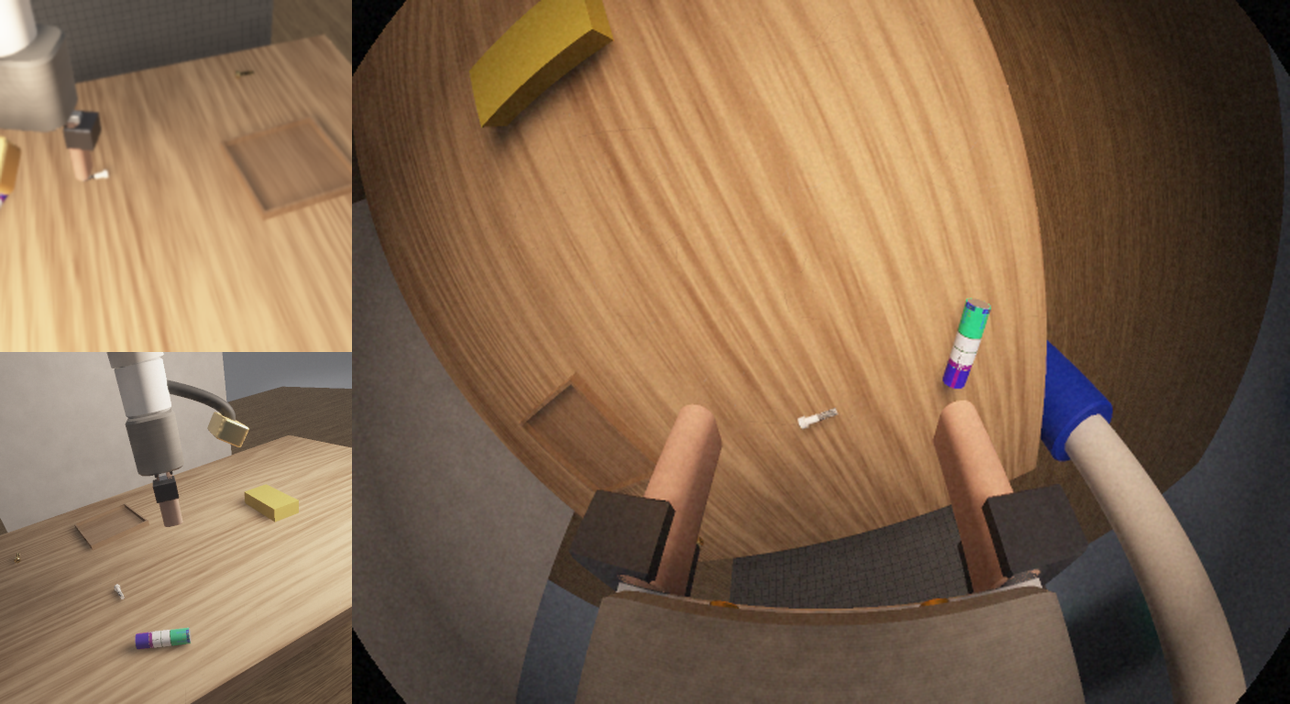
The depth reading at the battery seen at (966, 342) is 8.5 inches.
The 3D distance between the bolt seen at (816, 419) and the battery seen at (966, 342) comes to 4.9 inches.
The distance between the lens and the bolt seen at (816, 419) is 10.0 inches.
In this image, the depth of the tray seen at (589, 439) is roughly 10.4 inches.
